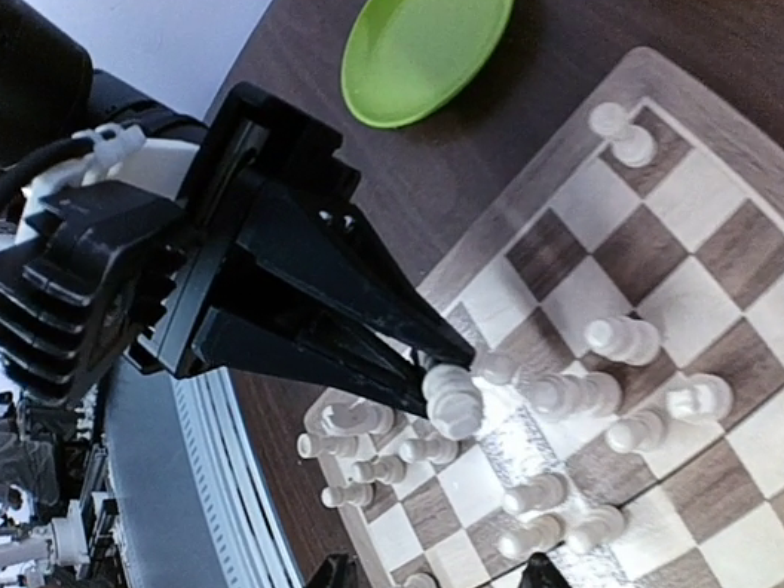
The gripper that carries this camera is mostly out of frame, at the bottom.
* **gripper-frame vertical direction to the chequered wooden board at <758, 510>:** down
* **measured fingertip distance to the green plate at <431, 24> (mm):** 324
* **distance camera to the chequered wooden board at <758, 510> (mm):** 138
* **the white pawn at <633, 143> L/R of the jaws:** right
